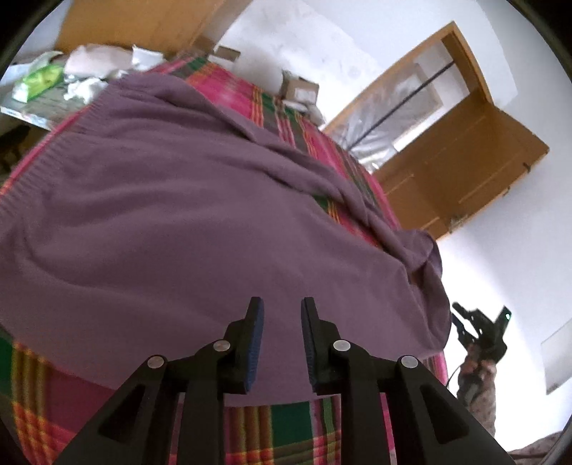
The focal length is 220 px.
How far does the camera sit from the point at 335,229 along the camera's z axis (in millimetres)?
269

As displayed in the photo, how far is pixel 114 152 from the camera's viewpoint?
125mm

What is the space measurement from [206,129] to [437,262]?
1.837 ft

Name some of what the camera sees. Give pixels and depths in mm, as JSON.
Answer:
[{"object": "plaid bedspread", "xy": [286, 425], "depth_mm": 120}]

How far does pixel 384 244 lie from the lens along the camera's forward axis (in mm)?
382

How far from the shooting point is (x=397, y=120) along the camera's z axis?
1.593 m

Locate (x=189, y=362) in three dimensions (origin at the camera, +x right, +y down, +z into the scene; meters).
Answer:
(-0.037, 0.045, 0.071)

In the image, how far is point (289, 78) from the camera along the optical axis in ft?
3.451

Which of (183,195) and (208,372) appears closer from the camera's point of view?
(208,372)

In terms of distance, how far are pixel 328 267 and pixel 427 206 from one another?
1.588 meters

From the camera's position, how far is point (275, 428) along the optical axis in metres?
0.115

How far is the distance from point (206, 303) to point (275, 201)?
12.8cm

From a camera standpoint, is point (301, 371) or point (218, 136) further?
point (218, 136)

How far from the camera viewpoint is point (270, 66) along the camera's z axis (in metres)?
1.038

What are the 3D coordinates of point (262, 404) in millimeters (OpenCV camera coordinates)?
(-15, 105, 119)

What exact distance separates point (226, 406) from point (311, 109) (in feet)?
4.572

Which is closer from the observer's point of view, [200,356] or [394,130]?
[200,356]

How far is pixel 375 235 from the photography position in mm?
387
